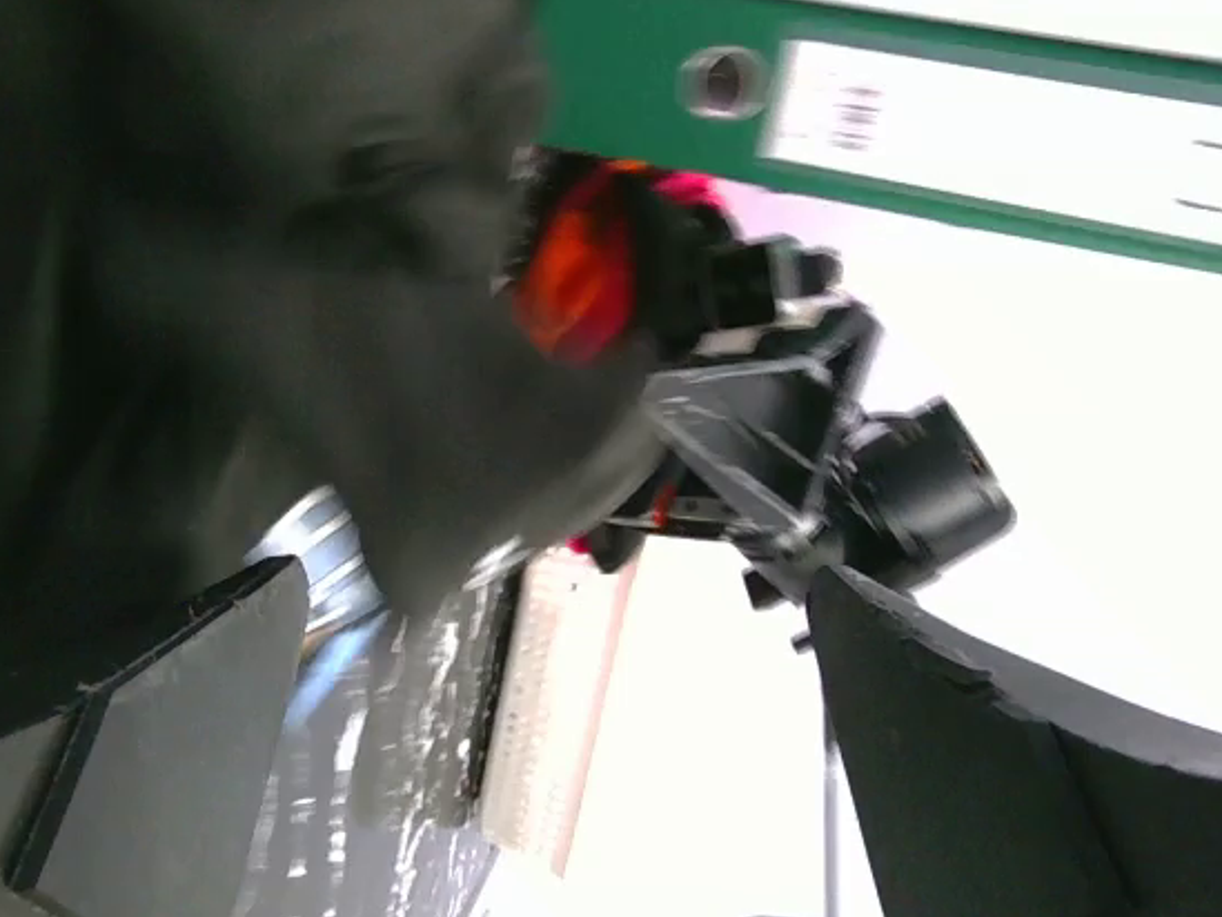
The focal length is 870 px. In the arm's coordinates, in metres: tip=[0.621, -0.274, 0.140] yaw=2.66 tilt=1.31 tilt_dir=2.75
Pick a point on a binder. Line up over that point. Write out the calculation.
Binder: pixel (1082, 145)
Spot straight below the gripper: (48, 464)
Error right in the image: about 0.279 m
Error up in the image: about -0.026 m (measured in the arm's xy plane; from this camera angle, the point appears above the landing spot)
Image right, in the arm's axes = (cos(yaw), sin(yaw)) = (cos(2.66), sin(2.66)) = (-0.886, 0.463)
Image up, in the arm's axes = (-sin(yaw), cos(yaw)) = (-0.463, -0.886)
Move = error right * image right + error up * image up = 0.279 * (-0.886, 0.463) + (-0.026) * (-0.463, -0.886) = (-0.235, 0.152) m
Goal = tip + move = (0.621, -0.274) + (-0.235, 0.152) = (0.386, -0.122) m
Distance to move = sqrt((-0.235)^2 + 0.152^2) = 0.280 m
Lined up before moving (within 0.02 m)? 0.280 >= 0.02, so no
